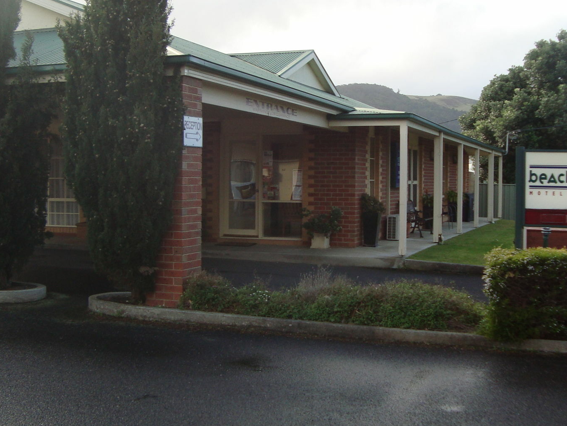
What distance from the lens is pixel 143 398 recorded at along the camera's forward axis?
202 inches

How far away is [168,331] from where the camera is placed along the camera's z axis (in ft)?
23.9

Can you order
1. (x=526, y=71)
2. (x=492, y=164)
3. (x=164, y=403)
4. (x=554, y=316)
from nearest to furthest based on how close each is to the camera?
(x=164, y=403) < (x=554, y=316) < (x=492, y=164) < (x=526, y=71)

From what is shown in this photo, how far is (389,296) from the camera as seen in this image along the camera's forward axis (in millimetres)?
7139

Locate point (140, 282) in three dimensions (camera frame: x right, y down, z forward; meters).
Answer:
(-1.76, 0.86, 7.98)

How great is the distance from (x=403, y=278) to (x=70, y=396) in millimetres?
6952

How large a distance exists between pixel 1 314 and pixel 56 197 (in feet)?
26.9

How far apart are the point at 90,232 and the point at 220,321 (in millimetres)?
2032

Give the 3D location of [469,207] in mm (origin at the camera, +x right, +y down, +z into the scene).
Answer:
(6630, -195, 22660)

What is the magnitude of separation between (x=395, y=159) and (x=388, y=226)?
2.04 m

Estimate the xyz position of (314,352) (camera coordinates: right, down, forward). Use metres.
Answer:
(0.31, 1.38, 6.39)

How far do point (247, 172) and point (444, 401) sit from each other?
10516 millimetres

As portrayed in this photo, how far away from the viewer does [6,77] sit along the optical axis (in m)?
8.79

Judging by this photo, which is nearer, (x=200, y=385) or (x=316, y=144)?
(x=200, y=385)

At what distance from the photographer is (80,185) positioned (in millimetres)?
7832

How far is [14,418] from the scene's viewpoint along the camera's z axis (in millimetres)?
4726

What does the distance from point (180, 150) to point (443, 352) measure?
382 cm

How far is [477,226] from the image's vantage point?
2138cm

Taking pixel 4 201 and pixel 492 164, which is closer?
pixel 4 201

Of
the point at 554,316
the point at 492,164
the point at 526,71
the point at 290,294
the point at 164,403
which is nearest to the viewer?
the point at 164,403

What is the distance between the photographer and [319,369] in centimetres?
585

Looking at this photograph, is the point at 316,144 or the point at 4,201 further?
the point at 316,144

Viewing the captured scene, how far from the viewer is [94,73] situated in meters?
7.66
